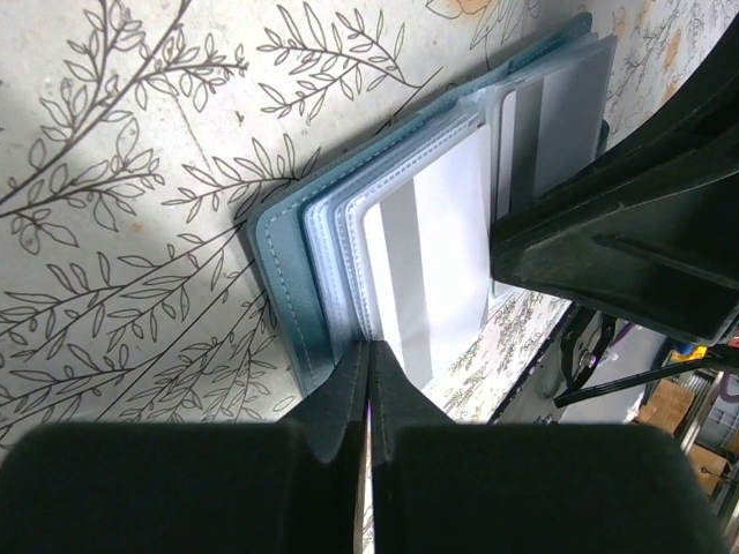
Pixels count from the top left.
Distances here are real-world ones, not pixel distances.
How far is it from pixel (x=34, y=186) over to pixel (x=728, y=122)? 7.5 inches
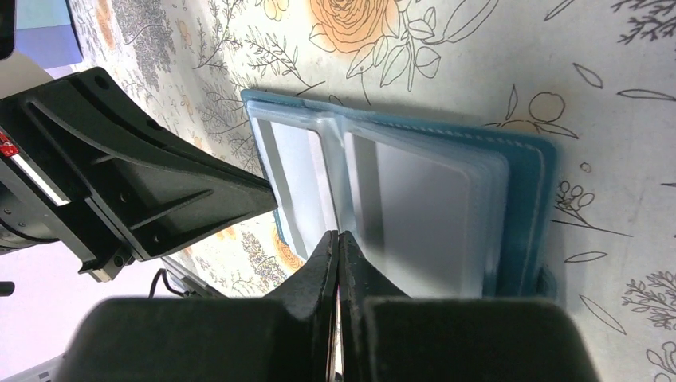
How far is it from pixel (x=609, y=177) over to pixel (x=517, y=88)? 1.2 inches
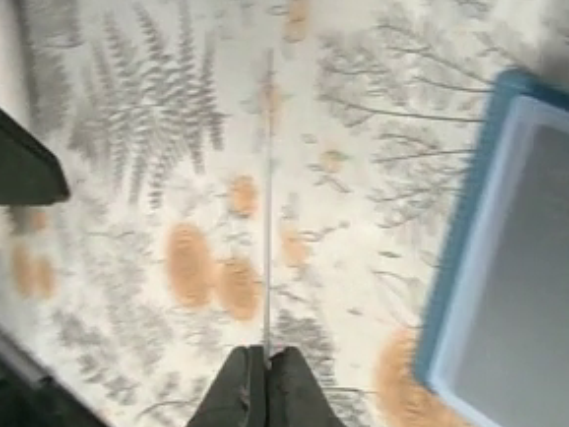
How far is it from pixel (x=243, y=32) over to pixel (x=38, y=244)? 10.0 inches
